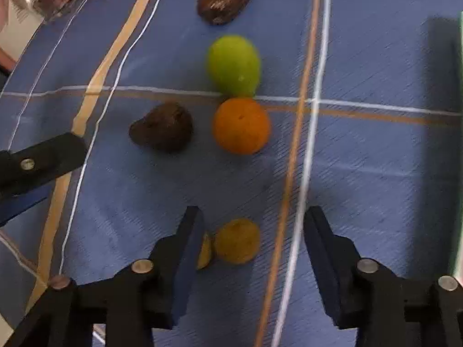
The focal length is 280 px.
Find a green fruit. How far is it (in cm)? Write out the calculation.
Position in the image: (233, 61)
Endpoints: (207, 65), (260, 65)
Size in the image = 260 - 207 = 53 px
True size ≈ 3.6 cm
Depth = focal length · true size / size in the image = 280 · 3.6 / 53 = 19.0 cm
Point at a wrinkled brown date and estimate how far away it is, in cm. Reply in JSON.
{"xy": [220, 3], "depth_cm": 21.7}
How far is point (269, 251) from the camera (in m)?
0.151
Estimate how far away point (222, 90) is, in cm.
18.5
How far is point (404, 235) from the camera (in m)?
0.130
